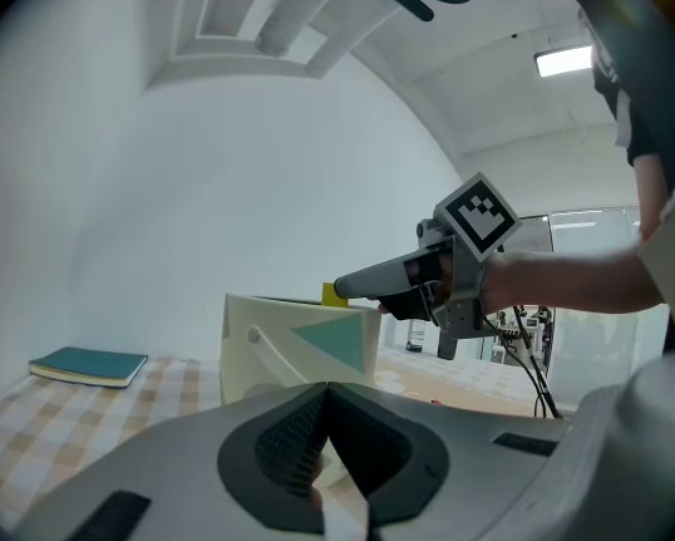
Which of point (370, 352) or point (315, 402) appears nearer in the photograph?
point (315, 402)

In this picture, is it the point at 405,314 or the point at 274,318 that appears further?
the point at 405,314

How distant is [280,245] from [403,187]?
77.7cm

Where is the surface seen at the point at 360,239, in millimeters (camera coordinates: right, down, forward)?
(90, -122, 726)

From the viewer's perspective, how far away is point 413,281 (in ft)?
0.56

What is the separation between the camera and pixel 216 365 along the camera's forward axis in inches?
13.83

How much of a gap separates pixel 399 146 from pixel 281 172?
82.6 centimetres

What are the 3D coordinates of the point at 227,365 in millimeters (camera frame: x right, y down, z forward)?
(-95, 82, 138)

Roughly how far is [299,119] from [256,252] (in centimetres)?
51.0

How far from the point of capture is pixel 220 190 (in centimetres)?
42.3

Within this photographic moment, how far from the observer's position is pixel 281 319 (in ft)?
0.43

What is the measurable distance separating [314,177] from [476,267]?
59.0 centimetres

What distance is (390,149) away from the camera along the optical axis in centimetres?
92.5

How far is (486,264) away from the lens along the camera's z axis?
15.6 cm

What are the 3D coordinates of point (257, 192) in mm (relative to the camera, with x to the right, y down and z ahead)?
(-219, -219, 486)

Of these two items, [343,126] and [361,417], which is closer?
[361,417]

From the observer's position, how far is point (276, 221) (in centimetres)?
51.8

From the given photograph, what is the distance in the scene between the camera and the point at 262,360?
12.7 cm

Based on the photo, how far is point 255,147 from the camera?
482 millimetres

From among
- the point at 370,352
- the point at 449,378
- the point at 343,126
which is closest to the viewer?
the point at 370,352

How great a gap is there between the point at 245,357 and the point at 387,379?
1.357ft

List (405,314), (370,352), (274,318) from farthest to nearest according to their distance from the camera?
(405,314), (370,352), (274,318)

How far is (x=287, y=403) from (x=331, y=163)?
0.74 m
